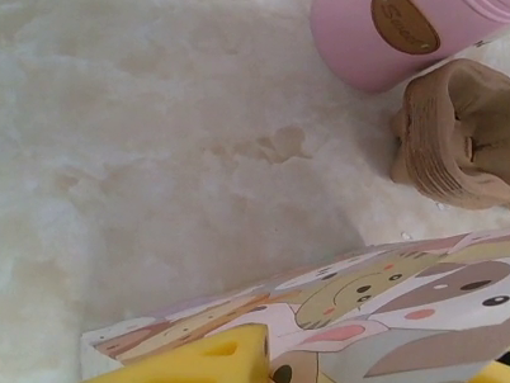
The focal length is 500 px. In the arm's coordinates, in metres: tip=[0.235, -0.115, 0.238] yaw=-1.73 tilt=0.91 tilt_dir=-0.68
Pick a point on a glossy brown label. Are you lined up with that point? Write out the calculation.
Glossy brown label: pixel (406, 18)
Going straight down, the gripper lands at: (94, 327)
Error right in the image ≈ 0.152 m
Error up in the image ≈ 0.198 m
Image right, in the arm's axes = (cos(yaw), sin(yaw)) = (cos(-1.73), sin(-1.73)) = (-0.159, -0.987)
Image up, in the arm's axes = (-sin(yaw), cos(yaw)) = (0.987, -0.159)
Move = error right × image right + error up × image up = 0.152 × (-0.159, -0.987) + 0.198 × (0.987, -0.159) = (0.171, -0.182) m
Target = tip + move = (0.235, -0.115) + (0.171, -0.182) = (0.406, -0.297) m
Length of the move = √(0.171² + (-0.182)²) = 0.250 m
Lined up (within 0.02 m)? 0.250 ≥ 0.02, so no
